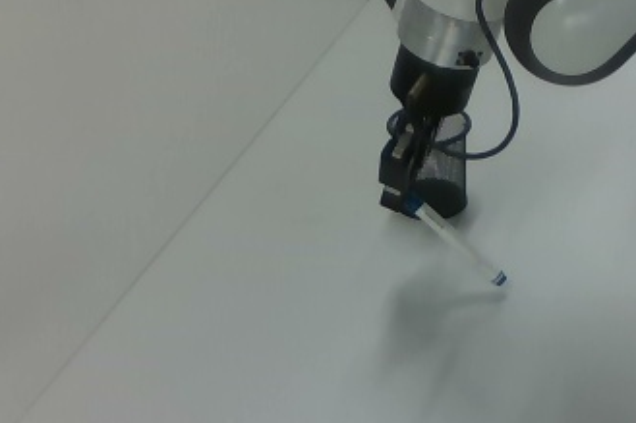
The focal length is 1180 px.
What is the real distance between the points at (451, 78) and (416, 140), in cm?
6.9
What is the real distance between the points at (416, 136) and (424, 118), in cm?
1.7
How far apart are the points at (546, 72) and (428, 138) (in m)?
0.193
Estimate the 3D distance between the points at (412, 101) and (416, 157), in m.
0.068
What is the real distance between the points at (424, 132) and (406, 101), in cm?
4.3
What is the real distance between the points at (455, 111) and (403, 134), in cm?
5.0
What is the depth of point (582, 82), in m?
0.912
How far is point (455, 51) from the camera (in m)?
0.989
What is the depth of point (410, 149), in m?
1.075
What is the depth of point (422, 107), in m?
1.035
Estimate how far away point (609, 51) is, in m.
0.873
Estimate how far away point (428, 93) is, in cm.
102.6
